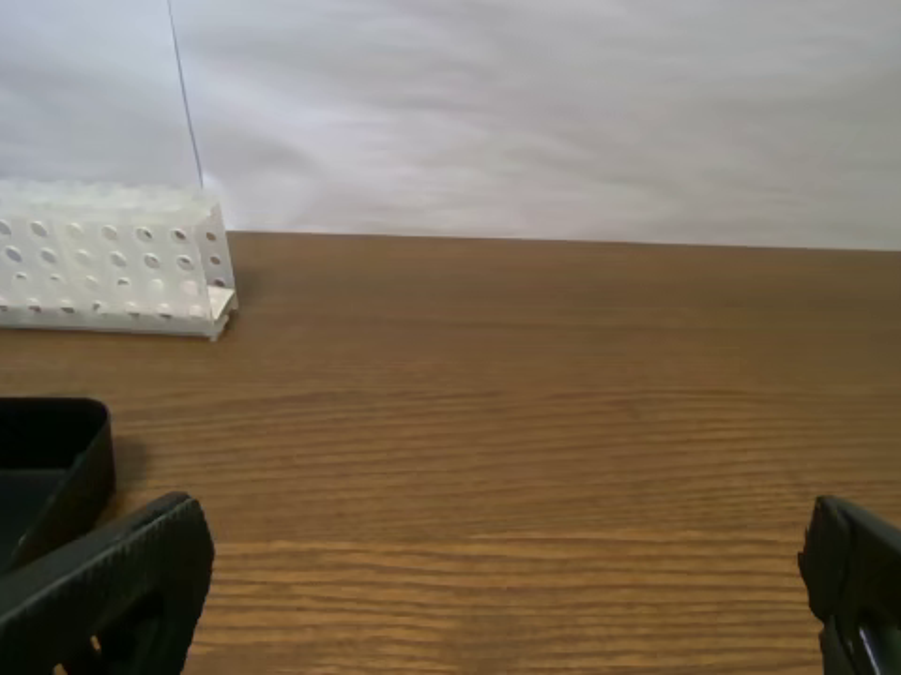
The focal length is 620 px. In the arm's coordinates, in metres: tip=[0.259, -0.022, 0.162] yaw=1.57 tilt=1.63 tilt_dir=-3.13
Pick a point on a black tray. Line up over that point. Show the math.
Black tray: pixel (8, 456)
Where the gripper would land: below the picture
Error right in the picture ~ -0.257 m
Error up in the picture ~ 0.151 m
Picture right, in the arm's axes = (cos(yaw), sin(yaw)) = (cos(1.57), sin(1.57)) = (0.001, 1.000)
Picture up, in the arm's axes = (-sin(yaw), cos(yaw)) = (-1.000, 0.001)
Move = error right * picture right + error up * picture up = -0.257 * (0.001, 1.000) + 0.151 * (-1.000, 0.001) = (-0.151, -0.257) m
New position = tip + move = (0.259, -0.022) + (-0.151, -0.257) = (0.108, -0.279) m
Distance to move = sqrt((-0.151)**2 + (-0.257)**2) = 0.298 m
Lined up already (within 0.02 m)? 0.298 >= 0.02, so no
